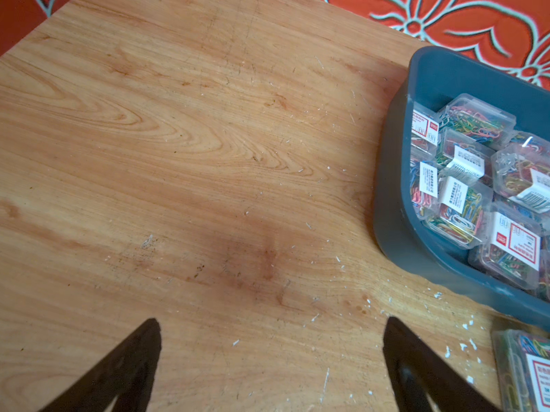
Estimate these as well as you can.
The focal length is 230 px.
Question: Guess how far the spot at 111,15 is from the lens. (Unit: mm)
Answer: 277 mm

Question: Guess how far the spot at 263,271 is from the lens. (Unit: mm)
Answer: 200 mm

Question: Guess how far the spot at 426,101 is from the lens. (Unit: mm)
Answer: 294 mm

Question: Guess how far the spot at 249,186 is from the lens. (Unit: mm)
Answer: 227 mm

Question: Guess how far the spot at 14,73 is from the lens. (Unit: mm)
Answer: 224 mm

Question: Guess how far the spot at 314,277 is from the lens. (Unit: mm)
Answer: 206 mm

